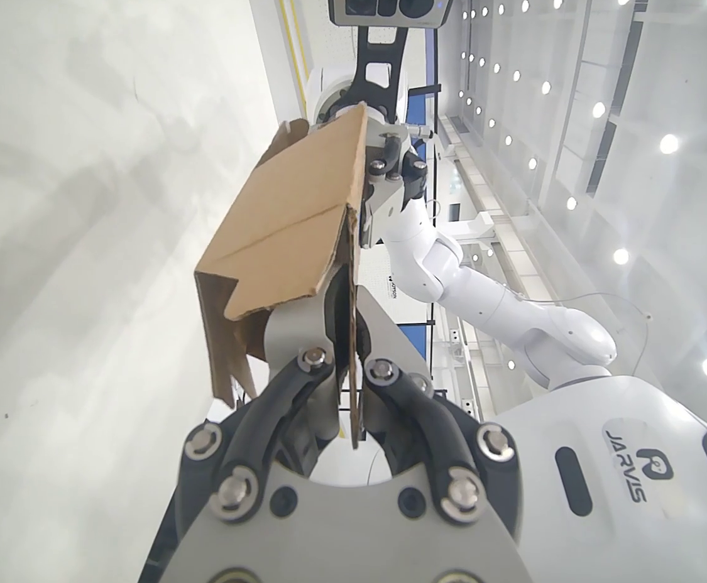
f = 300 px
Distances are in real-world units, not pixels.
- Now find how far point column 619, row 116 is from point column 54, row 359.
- 5.85 m
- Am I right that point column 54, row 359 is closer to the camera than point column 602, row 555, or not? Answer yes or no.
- Yes
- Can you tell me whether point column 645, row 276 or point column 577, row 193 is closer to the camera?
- Point column 645, row 276
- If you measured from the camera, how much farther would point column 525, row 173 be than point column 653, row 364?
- 2.12 m
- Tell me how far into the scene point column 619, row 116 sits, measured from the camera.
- 3.86 m
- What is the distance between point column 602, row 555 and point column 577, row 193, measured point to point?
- 5.91 m
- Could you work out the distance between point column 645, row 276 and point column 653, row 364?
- 1.20 m
